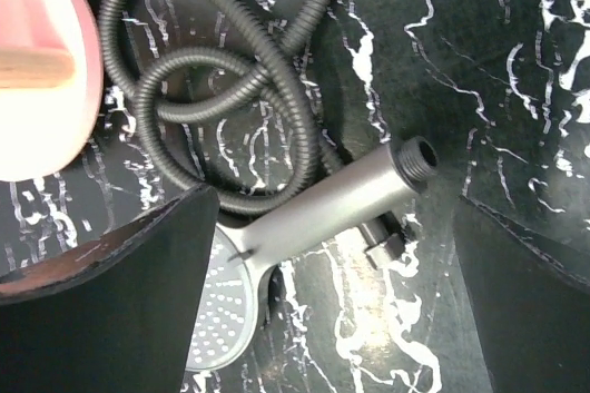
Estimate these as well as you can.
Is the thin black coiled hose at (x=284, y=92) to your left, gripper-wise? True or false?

true

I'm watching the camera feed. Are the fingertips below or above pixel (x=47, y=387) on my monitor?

above

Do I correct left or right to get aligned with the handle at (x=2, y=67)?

left

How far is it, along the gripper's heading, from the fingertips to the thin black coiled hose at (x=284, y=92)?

0.098 metres

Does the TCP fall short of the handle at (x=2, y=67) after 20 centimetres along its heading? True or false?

false

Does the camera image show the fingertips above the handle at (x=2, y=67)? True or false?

false

